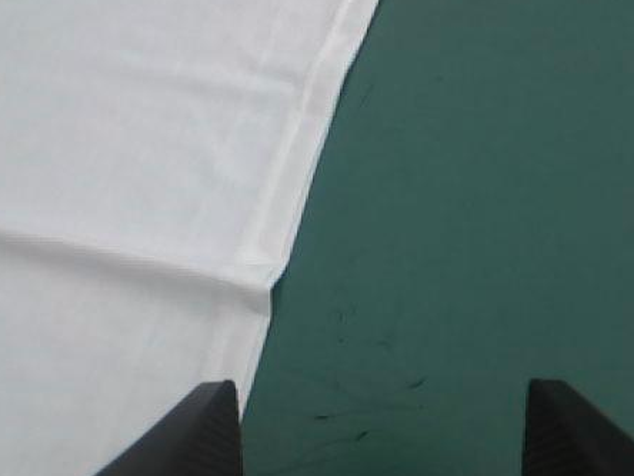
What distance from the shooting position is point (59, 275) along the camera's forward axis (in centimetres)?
33.5

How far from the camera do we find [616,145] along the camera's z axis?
13.36 inches

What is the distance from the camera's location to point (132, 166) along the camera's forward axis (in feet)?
1.152

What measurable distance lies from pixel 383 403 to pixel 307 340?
4.4 cm

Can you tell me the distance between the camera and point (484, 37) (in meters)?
0.364

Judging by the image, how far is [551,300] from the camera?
316 mm

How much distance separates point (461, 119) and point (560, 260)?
86 mm

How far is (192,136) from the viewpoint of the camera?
0.356 m

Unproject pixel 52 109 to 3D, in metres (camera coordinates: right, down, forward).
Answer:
(-0.131, -0.064, 0.365)

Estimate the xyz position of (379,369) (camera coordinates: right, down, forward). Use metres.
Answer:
(0.028, 0.058, 0.311)

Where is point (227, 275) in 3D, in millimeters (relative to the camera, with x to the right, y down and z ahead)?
(-41, 17, 329)

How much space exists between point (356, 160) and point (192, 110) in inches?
3.42

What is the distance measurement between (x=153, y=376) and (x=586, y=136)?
0.768ft

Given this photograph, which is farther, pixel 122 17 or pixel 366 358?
pixel 122 17

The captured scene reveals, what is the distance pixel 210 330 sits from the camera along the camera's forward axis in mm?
321

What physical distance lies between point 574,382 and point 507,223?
79 millimetres

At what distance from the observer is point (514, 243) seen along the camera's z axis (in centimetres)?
32.7

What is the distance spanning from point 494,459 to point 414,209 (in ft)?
0.389

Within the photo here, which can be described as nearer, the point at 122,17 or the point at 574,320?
the point at 574,320

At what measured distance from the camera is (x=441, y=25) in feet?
1.209

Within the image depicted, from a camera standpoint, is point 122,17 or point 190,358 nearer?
point 190,358
